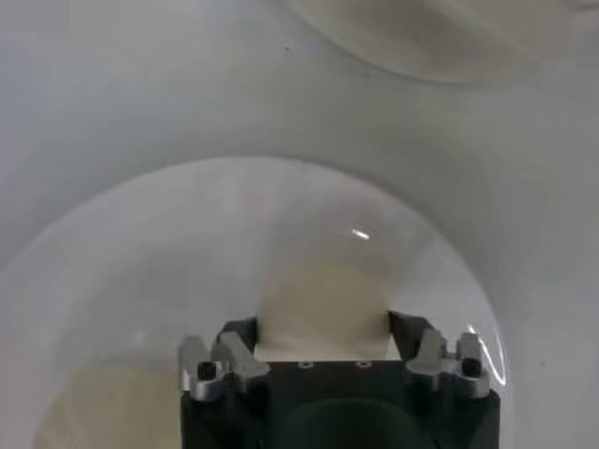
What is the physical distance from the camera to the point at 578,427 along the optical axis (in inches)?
11.12

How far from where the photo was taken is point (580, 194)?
27.8 centimetres

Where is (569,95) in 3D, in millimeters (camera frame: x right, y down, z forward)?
(188, -90, 276)

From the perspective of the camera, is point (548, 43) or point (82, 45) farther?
point (548, 43)

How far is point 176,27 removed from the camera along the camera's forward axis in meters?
0.228

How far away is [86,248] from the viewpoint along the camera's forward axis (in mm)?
198

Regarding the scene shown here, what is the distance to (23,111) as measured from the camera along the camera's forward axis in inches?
8.44

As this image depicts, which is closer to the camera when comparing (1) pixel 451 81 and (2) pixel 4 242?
(2) pixel 4 242

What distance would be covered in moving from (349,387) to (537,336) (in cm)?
19.1

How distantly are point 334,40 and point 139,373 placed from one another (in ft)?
0.726

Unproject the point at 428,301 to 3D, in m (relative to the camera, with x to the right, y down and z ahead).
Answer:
(0.077, 0.046, 0.238)

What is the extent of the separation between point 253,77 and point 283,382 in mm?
169

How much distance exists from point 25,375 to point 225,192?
13.6 centimetres

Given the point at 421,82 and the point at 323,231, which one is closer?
the point at 323,231

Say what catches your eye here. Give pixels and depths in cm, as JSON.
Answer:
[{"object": "plate", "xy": [110, 281], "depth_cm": 20.8}, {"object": "cream bun", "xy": [325, 309], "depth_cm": 23.1}]

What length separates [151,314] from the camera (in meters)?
0.218

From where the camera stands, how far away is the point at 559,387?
10.95 inches

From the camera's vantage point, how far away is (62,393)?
0.207 metres
